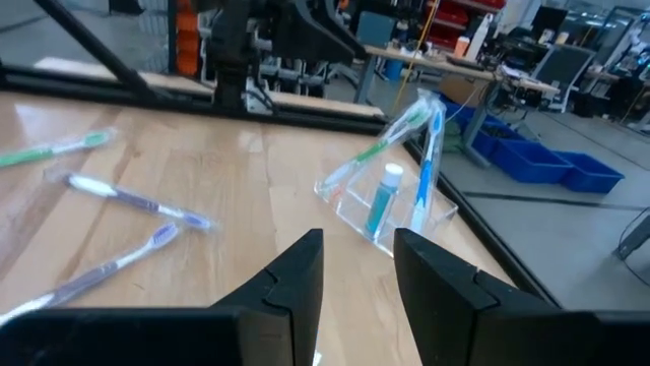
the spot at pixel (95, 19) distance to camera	3.5 m
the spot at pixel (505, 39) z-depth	3.1 m
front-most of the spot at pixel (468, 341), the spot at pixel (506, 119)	the spot at pixel (468, 341)
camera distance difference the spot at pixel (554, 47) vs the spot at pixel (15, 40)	0.7 m
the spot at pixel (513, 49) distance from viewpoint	3.2 m
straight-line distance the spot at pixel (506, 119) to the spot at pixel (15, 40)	4.6 m
